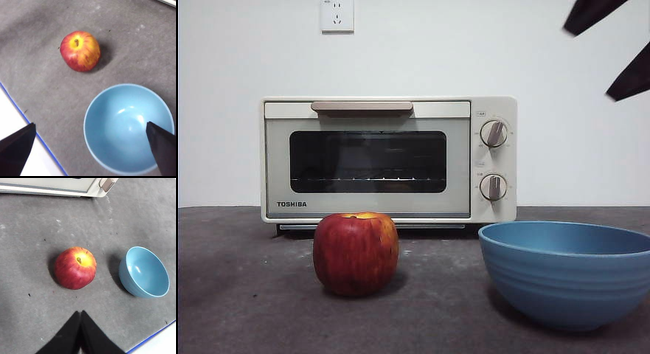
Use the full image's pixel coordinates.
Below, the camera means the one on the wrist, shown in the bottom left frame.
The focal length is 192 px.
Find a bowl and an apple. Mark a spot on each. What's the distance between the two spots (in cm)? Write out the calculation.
Bowl: pixel (144, 271), depth ≈ 47.3 cm
Apple: pixel (75, 268), depth ≈ 31.6 cm
Offset across the image ≈ 16.6 cm
Depth offset = 47.3 − 31.6 = 15.7 cm
Total distance = √(offset across the image² + depth offset²) = √(16.6² + 15.7²) = 22.8 cm
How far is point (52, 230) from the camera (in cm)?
41.0
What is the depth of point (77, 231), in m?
0.448
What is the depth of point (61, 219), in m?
0.439
